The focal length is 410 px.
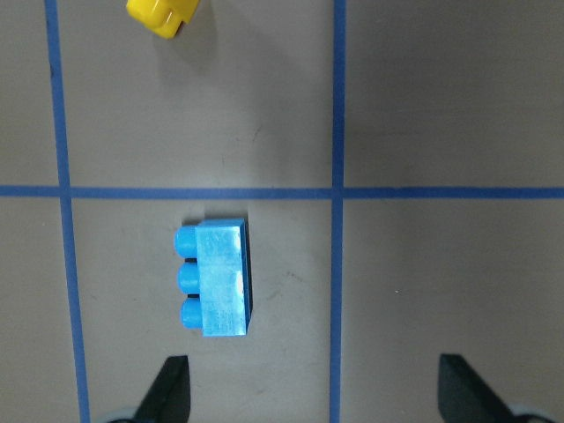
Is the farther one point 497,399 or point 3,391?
point 3,391

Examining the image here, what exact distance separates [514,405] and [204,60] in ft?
1.34

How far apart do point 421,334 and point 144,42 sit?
338mm

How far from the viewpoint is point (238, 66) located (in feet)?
1.06

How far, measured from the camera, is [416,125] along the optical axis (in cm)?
33.0

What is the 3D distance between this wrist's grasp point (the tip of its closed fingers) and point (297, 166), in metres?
0.20

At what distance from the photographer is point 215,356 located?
0.37m

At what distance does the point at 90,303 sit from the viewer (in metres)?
0.36

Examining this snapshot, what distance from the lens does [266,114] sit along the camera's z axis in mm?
330

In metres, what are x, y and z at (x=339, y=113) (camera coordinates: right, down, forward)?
(0.043, -0.079, 0.329)

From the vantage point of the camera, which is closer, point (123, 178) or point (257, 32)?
point (257, 32)

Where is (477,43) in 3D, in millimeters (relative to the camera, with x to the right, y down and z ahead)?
(150, -131, 319)

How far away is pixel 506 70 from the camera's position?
0.32 metres

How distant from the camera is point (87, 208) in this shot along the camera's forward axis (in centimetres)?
34.6

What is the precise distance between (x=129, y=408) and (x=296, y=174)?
26.7cm

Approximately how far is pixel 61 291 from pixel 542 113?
17.03 inches

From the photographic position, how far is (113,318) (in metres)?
0.36

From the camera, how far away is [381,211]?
1.125 feet

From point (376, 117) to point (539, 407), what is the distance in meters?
0.31

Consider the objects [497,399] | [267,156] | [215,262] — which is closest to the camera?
[497,399]

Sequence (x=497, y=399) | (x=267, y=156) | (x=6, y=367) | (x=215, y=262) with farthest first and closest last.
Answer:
(x=6, y=367) → (x=267, y=156) → (x=215, y=262) → (x=497, y=399)

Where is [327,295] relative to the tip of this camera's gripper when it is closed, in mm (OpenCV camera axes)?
(24, 16, 196)

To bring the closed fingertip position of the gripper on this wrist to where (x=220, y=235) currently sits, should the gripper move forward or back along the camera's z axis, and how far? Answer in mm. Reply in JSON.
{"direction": "forward", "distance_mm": 153}

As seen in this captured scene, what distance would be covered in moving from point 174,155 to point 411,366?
27.9 centimetres

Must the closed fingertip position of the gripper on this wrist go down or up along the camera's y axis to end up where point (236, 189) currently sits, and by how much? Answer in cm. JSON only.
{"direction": "up", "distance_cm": 7.6}

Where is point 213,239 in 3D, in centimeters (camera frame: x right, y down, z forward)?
(-5.6, 2.2, 31.3)

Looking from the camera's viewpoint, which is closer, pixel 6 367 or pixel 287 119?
pixel 287 119
